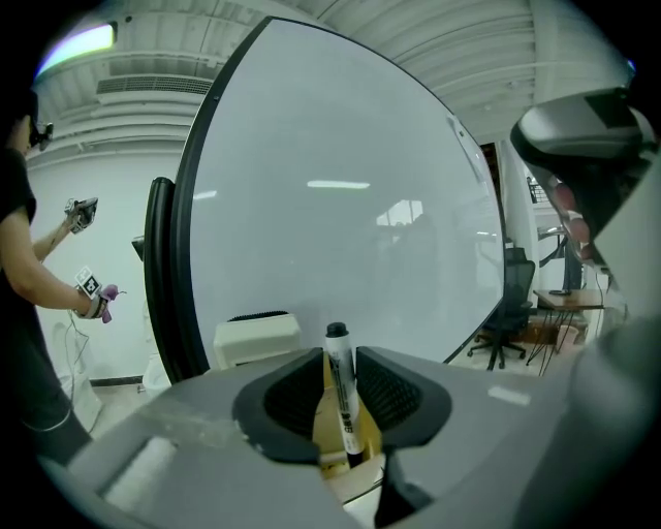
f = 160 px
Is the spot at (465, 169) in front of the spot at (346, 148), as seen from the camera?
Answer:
No
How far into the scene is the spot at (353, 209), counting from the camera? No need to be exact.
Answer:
About 0.17 m
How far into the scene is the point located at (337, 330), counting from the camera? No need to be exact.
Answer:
About 0.10 m
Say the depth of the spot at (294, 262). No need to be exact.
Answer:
About 0.14 m
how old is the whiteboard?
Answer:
Can't tell from the photo.
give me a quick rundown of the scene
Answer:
A gripper is holding a marker upright in front of a large, mostly blank whiteboard. A person in dark clothes stands at the left wearing something on their head and holding handheld gear. At the right there's a desk and a chair in the background, under a white ceiling.
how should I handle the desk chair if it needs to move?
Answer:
Roll it gently on its casters.
